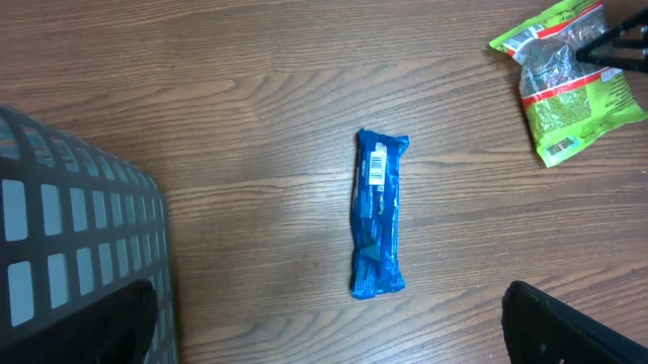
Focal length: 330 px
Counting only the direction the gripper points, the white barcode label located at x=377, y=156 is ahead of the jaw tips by 27.5 cm.
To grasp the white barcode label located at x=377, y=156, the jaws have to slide right.
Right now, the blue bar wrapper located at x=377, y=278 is 28.8 cm from the gripper tips.
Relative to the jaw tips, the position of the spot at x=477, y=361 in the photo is lower.
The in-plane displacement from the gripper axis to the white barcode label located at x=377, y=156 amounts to 5.8 cm to the right and 6.3 cm down.
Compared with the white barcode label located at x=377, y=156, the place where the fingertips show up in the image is lower.
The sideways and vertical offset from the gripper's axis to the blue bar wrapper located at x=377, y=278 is 5.8 cm to the right and 18.5 cm down.
